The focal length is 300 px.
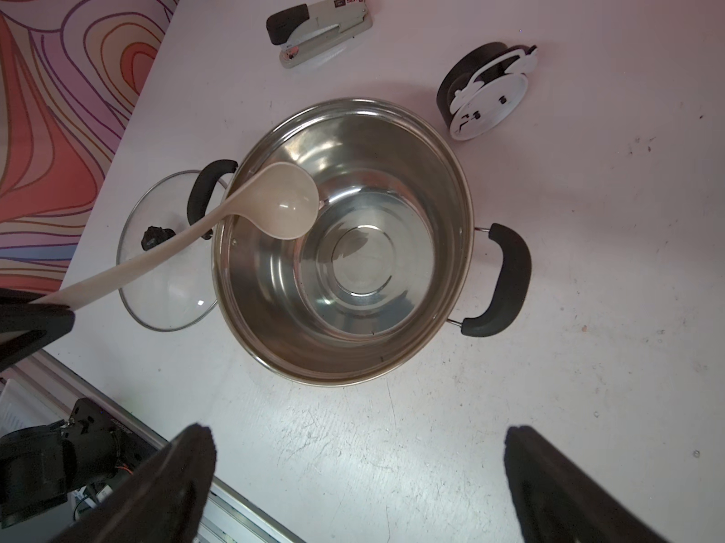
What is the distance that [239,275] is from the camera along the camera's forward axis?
0.340 m

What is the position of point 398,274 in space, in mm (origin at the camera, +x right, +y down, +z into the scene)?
(46, 4, 387)

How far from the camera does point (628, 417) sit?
0.292 metres

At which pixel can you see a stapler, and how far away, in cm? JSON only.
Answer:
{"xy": [321, 33], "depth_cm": 45.5}

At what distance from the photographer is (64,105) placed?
21.01 inches

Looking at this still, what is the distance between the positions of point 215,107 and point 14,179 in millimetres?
345

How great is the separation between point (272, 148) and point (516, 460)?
13.81 inches

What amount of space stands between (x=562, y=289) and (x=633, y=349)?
0.081 meters

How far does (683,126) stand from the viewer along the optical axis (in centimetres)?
32.0

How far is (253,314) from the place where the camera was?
32.5 centimetres

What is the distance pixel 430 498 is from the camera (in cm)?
33.0

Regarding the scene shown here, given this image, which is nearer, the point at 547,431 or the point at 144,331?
the point at 547,431

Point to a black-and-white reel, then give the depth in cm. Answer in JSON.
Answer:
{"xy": [486, 92], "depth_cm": 31.4}

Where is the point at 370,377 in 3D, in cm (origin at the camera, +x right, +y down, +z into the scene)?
(0.7, 8.2, 25.4)

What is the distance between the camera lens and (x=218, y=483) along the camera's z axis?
40.7 cm

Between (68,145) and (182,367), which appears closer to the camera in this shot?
(182,367)

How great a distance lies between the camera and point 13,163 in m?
0.499

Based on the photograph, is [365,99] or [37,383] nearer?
[365,99]

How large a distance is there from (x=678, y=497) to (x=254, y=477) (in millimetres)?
444
